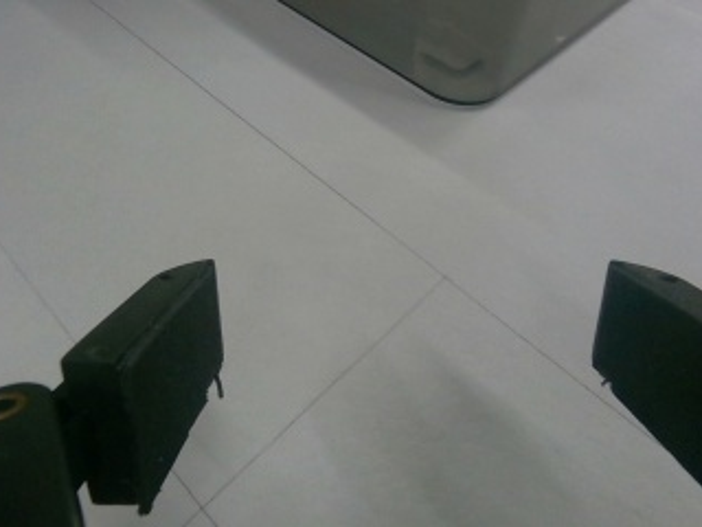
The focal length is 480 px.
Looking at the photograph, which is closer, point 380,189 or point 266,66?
point 380,189

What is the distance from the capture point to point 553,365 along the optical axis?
0.452 feet

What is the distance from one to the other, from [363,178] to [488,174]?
0.155ft

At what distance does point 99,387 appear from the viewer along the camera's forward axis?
0.063m

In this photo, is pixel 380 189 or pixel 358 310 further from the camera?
pixel 380 189

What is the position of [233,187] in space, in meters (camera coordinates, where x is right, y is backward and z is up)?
(-0.041, -0.170, 0.027)

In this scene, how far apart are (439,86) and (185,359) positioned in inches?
6.34

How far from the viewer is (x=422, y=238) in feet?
0.528

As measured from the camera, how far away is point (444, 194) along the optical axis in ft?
0.563

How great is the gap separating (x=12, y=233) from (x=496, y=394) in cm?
15.9

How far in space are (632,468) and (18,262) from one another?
0.188m

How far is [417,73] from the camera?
7.80 inches

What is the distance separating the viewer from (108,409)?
0.208 feet

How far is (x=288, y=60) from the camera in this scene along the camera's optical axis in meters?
0.210

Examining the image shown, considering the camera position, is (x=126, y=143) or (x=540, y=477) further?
(x=126, y=143)

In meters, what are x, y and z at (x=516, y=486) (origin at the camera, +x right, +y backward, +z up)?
(0.042, -0.120, -0.057)

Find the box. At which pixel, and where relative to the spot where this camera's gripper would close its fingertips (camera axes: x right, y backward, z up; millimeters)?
(459,51), offset (30, -69, 88)

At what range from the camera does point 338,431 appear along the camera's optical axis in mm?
126
